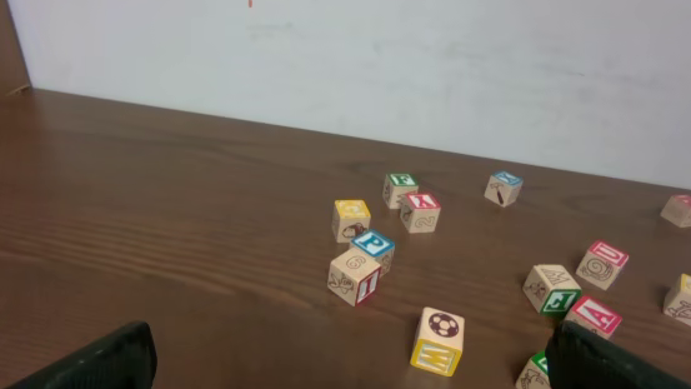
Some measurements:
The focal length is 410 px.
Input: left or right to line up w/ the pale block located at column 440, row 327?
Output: Right.
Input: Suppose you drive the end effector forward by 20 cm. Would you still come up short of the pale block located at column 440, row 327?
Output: No.
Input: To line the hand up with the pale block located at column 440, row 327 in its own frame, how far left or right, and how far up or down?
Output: 6.4 cm to the right and 12.9 cm down.
